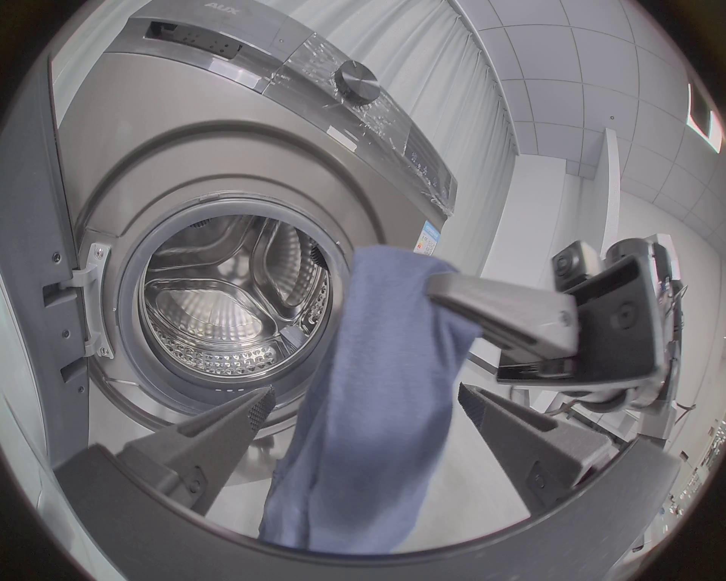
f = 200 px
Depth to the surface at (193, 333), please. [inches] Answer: 15.3 in.
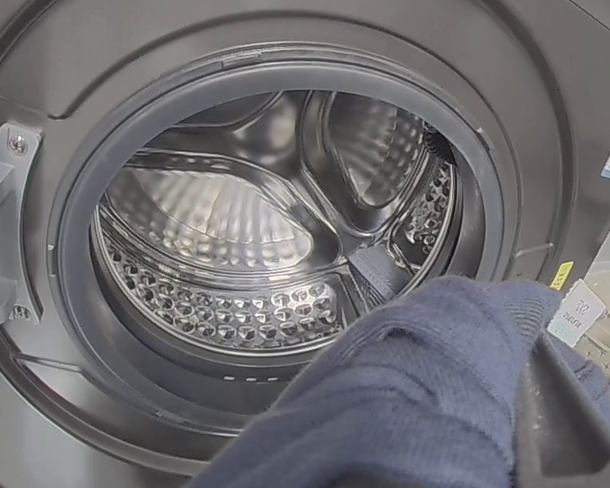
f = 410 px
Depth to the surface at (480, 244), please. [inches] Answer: 12.6 in.
